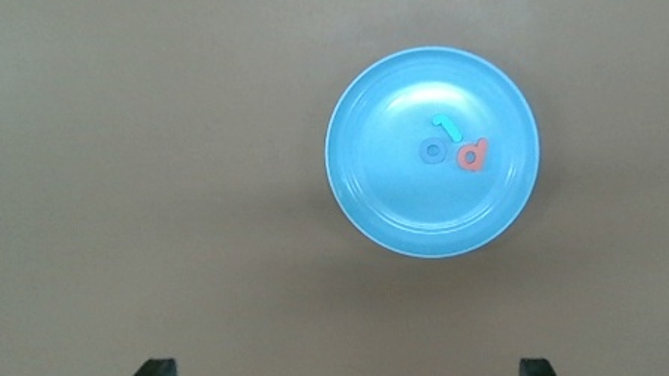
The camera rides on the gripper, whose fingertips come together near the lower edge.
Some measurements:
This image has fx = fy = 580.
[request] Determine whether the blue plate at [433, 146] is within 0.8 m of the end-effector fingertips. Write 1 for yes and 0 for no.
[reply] 1
